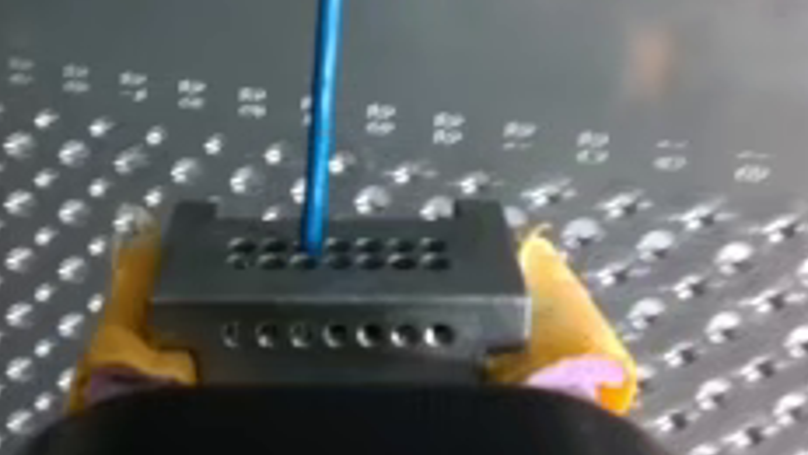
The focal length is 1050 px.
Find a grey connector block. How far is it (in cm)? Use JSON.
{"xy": [393, 309], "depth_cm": 11.7}
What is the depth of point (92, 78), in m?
0.331
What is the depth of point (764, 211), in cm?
27.7
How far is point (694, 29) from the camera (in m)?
0.272
